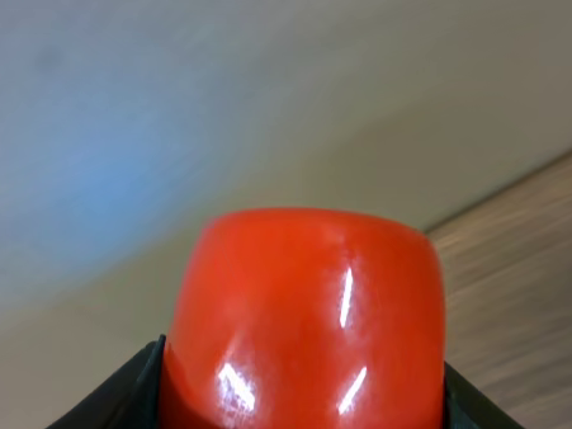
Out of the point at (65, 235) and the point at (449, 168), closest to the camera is the point at (65, 235).
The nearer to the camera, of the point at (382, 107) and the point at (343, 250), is the point at (343, 250).
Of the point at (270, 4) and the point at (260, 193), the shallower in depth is the point at (270, 4).
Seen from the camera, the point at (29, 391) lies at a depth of 23.5 cm.
